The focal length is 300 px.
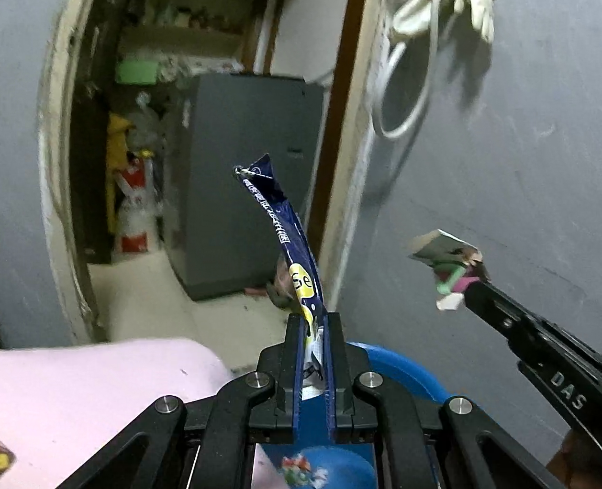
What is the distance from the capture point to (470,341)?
598 mm

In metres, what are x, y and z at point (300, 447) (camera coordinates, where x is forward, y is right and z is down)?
(0.458, -0.004, 0.383)

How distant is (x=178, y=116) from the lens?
97.0 cm

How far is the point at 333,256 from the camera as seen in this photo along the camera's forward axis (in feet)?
2.79

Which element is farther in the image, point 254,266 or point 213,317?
point 254,266

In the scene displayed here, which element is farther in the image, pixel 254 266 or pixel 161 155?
pixel 161 155

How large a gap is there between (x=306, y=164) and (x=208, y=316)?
691mm

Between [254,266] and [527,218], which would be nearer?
[527,218]

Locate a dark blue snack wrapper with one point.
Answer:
[284,231]

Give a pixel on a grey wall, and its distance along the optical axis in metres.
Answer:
(547, 139), 0.403 metres

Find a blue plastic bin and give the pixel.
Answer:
[337,480]

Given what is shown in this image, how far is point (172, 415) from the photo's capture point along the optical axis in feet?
0.20

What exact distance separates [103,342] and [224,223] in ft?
1.90

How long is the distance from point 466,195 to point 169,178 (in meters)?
1.10

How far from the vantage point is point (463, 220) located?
23.89 inches

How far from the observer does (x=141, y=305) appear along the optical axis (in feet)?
3.34

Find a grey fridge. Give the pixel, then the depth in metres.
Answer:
[232,223], 1.038 metres

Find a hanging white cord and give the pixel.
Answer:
(432, 10)

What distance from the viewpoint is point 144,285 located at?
44.75 inches

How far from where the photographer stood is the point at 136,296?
3.475ft

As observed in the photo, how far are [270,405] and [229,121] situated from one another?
3.086 ft

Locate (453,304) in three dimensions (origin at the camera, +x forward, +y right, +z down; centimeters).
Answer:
(17.1, 10.0, 3.9)
